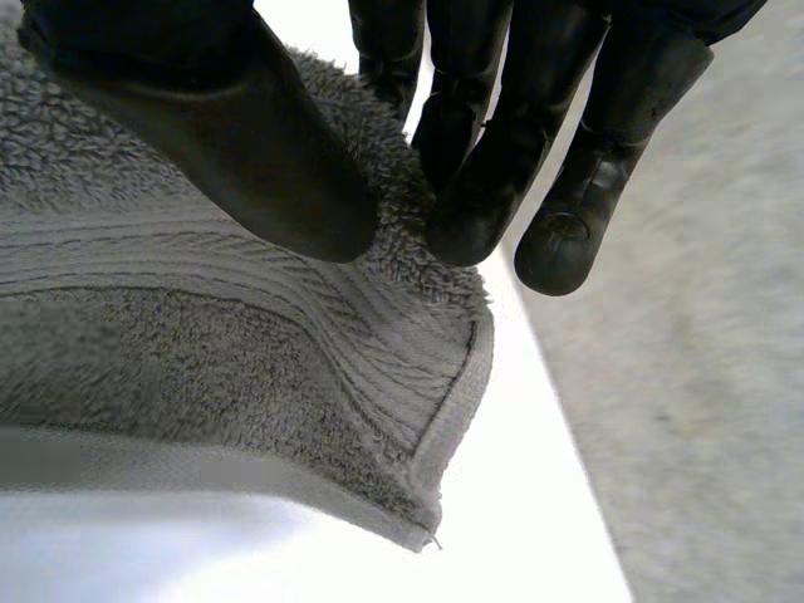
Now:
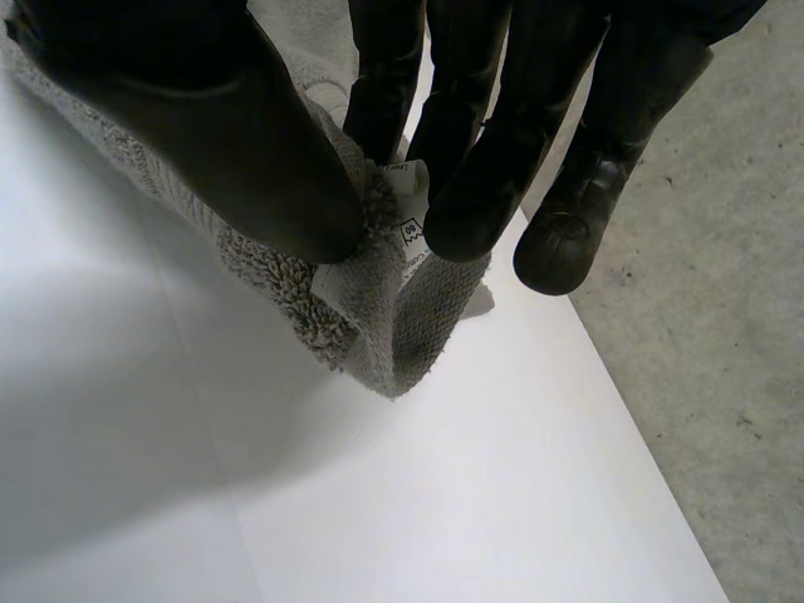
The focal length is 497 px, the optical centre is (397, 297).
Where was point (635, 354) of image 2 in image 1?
[568, 340]
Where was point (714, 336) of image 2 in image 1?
[644, 329]
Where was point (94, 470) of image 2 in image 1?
out of view
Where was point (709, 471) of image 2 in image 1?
[624, 463]
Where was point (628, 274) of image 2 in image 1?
hidden
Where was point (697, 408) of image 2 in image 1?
[621, 400]
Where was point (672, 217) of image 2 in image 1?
[618, 203]
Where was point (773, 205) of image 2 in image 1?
[717, 198]
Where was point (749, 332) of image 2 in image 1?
[678, 328]
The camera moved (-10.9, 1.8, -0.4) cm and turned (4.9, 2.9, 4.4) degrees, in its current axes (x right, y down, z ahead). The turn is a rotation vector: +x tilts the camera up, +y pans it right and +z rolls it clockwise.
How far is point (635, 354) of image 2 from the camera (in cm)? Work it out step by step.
Match in image 1: (568, 340)
Lens distortion: small
With the camera's turn undone = (568, 340) rotated by (-4.9, -2.9, -4.4) degrees = (546, 370)
Parallax in x = 546 - 635 = -89 px
Pixels from centre = 546 - 397 = 149 px
Depth = (focal length * move right - pixels from centre * move ahead) / parallax = (497 * (-10.9) - 149 * (-0.4)) / (-89) = (-5417.3 - (-59.6)) / (-89) = -5357.7 / (-89) = 60.2 cm
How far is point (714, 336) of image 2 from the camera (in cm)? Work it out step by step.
Match in image 1: (644, 329)
Lens distortion: small
With the camera's turn undone = (644, 329) rotated by (-4.9, -2.9, -4.4) degrees = (618, 353)
Parallax in x = 618 - 714 = -96 px
Pixels from centre = 618 - 397 = 221 px
Depth = (focal length * move right - pixels from centre * move ahead) / parallax = (497 * (-10.9) - 221 * (-0.4)) / (-96) = (-5417.3 - (-88.4)) / (-96) = -5328.9 / (-96) = 55.5 cm
